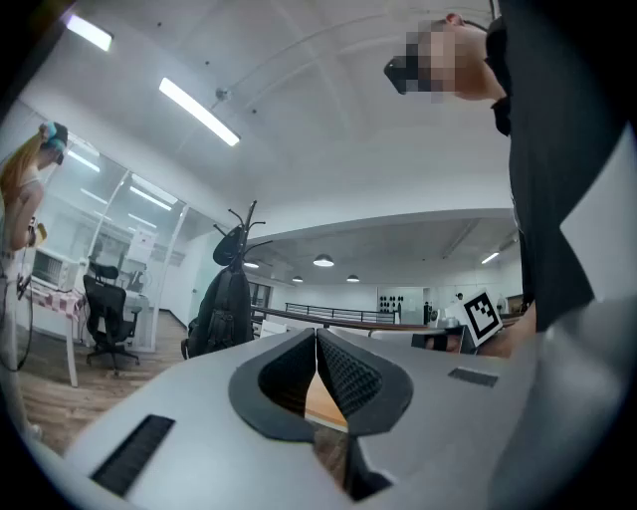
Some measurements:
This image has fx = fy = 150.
the surface at (x=352, y=170) to the surface at (x=299, y=139) dist: 3.2 ft
nearer item, the surface at (x=357, y=186) vs the surface at (x=213, y=295): the surface at (x=213, y=295)
range to the surface at (x=382, y=181): 5.8 ft
the surface at (x=270, y=128) distance from lens: 6.1 ft
Euclidean distance the surface at (x=270, y=128) to the surface at (x=250, y=364): 9.0 ft
distance from camera to the surface at (x=250, y=364): 0.2 ft
